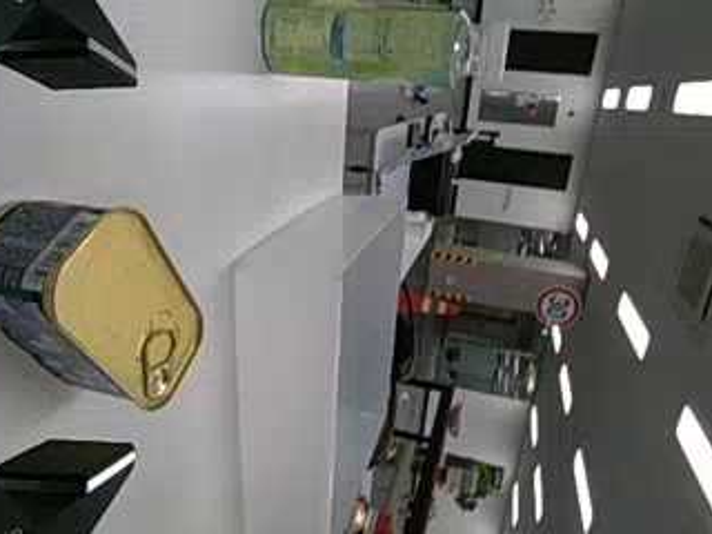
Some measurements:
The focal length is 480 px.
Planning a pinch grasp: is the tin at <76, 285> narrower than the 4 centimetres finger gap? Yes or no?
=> No
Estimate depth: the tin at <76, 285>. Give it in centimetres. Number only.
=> 17.2
